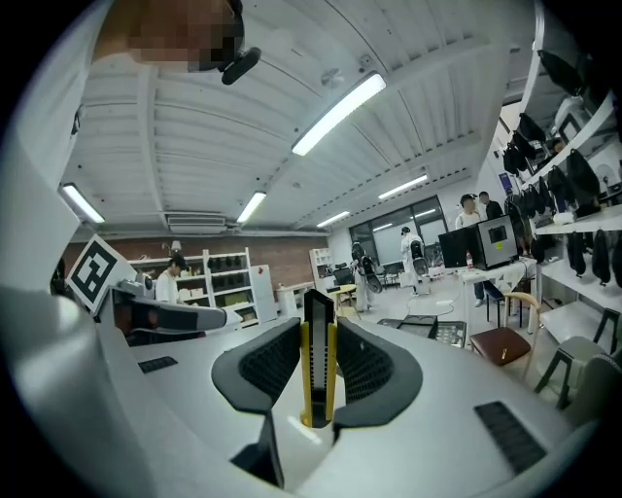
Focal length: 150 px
Depth to the point at 335,195, please. A rough figure will do. Tell me briefly.
=> 12 feet from the camera.
What is the true 3D distance from the point at 378,311 to the point at 285,205? A rough figure will do. Tell me briefly.
=> ~11 feet
Which is closest to the camera between the point at 378,311 and the point at 285,205? Answer in a sentence.
=> The point at 378,311 is nearer.
Along the viewing direction, how far away is the point at 393,143? A rough figure will do. Tell me briefly.
=> About 7 feet from the camera.
